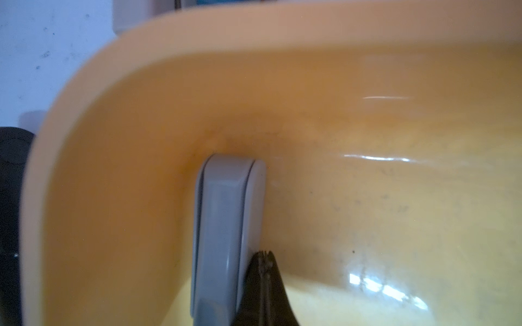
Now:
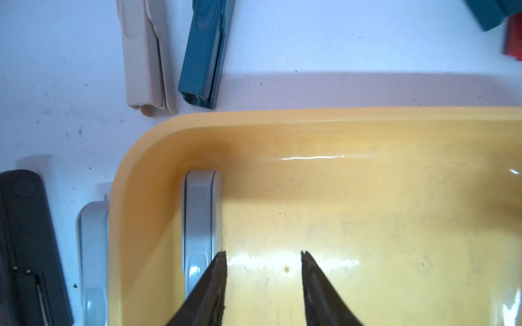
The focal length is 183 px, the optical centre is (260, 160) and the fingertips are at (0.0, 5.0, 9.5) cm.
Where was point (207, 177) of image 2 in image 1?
[240, 168]
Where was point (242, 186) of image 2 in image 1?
[293, 194]
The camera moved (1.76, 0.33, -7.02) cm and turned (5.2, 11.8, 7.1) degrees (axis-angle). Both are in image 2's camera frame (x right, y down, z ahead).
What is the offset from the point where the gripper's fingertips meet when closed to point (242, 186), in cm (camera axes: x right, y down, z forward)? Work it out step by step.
Match in image 1: (293, 194)
Lens distortion: small
Without the rotation = (293, 194) rotated by (-5.2, -11.8, -7.1) degrees = (260, 209)
Shift in y = 209 − 186 = 23 px
Pixels from centre = 209 − 160 = 49 px
Depth = (focal length × move down − pixels from centre × move ahead) ÷ shift = (183 × 0.33 − 49 × (-7.02)) ÷ 23 = (60.39 − (-343.98)) ÷ 23 = 404.37 ÷ 23 = 17.6 cm
Right of the camera ≈ -1.8 cm
Down from the camera ≈ 2.3 cm
Offset = (right, down, depth) − fingertips = (-1.8, 2.3, 17.6) − (0.0, 5.0, 9.5) = (-1.8, -2.7, 8.1) cm
Between the fingers? no
